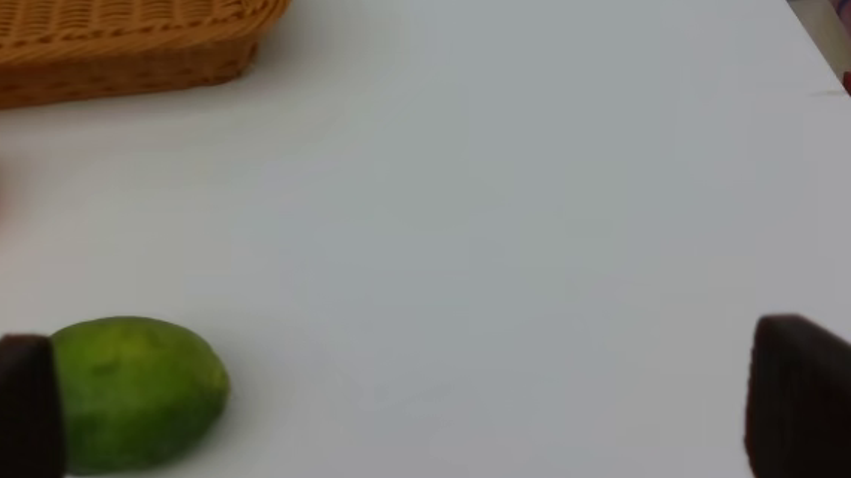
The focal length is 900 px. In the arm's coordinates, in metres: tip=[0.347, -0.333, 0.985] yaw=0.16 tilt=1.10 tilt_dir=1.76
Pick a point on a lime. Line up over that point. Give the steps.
Lime: at (142, 390)
Going straight down, the gripper lands: below the image
Offset right in the image ≈ -0.104 m
Offset up in the image ≈ 0.100 m
Image right, in the arm's axes = (cos(yaw), sin(yaw)) = (cos(0.16), sin(0.16)) = (0.987, 0.159)
Image up, in the arm's axes = (-sin(yaw), cos(yaw)) = (-0.159, 0.987)
Move = offset right · image right + offset up · image up = -0.104 · (0.987, 0.159) + 0.100 · (-0.159, 0.987) = (-0.119, 0.082) m
Target = tip + move = (0.347, -0.333) + (-0.119, 0.082) = (0.228, -0.251) m
Length of the move = √((-0.119)² + 0.082²) = 0.145 m
Lined up already (within 0.02 m)? 0.145 ≥ 0.02, so no
